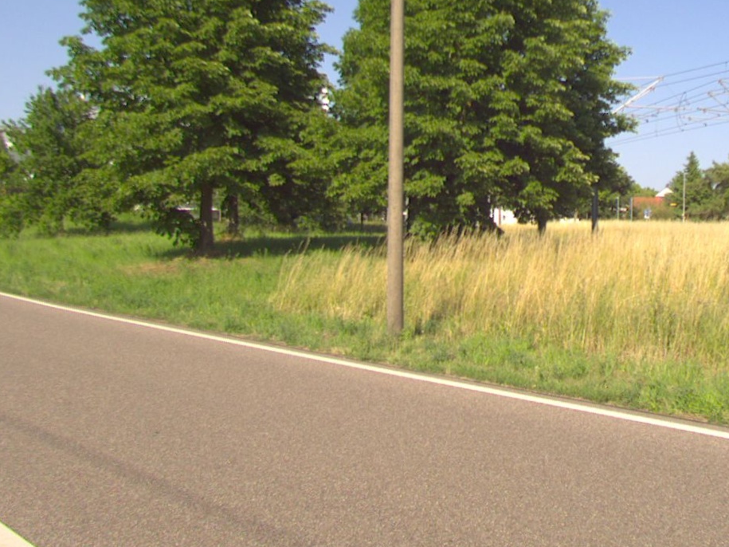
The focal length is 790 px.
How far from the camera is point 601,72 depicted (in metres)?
24.8

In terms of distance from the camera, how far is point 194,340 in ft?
35.8

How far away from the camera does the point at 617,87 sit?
2595cm

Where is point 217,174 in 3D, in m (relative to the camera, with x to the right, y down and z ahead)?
(-3.49, -2.34, 19.72)

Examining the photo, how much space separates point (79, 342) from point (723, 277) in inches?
331

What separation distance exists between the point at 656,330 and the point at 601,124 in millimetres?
19426

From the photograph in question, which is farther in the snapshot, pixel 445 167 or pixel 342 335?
pixel 445 167

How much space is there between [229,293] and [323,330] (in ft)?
16.9

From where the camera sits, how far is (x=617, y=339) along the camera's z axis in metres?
8.23

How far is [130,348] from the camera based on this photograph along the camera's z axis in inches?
414

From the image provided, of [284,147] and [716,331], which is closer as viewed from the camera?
[716,331]

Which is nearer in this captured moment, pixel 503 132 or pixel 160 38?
pixel 503 132

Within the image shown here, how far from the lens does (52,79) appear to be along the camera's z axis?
22.0m

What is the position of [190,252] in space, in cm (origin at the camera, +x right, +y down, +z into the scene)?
(-470, -61, 2290)

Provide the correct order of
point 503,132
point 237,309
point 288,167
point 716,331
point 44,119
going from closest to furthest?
point 716,331
point 237,309
point 503,132
point 288,167
point 44,119

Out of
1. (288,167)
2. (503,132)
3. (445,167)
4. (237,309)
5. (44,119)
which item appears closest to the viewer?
(237,309)

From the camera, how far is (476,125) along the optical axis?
58.9ft

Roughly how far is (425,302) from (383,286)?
66 centimetres

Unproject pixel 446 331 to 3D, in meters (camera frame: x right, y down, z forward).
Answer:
(1.05, 0.71, 10.06)

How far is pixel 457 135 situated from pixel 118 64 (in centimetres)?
953

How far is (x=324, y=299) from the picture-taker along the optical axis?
1342 cm

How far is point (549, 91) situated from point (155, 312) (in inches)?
383

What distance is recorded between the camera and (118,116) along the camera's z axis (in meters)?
21.6
